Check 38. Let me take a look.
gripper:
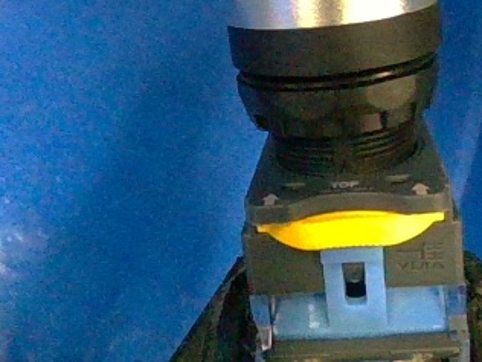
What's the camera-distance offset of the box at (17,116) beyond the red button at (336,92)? 25.3cm
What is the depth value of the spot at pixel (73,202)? 32.3cm
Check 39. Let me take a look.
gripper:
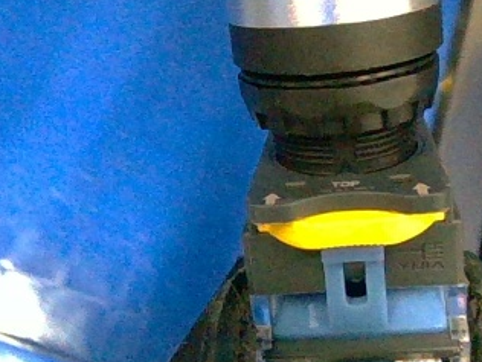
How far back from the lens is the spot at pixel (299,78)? 7.3cm
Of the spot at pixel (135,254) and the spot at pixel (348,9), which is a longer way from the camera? the spot at pixel (135,254)
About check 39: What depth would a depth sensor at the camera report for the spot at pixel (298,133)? 7.6cm
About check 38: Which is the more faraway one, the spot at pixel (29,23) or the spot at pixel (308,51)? the spot at pixel (29,23)
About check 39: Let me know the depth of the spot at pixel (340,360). 8.1cm
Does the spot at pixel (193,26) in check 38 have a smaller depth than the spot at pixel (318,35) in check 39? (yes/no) no
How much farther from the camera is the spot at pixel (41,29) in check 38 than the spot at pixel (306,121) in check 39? 26.5cm
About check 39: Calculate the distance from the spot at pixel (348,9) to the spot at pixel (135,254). 28.5cm
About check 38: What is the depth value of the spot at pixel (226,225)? 34.6cm
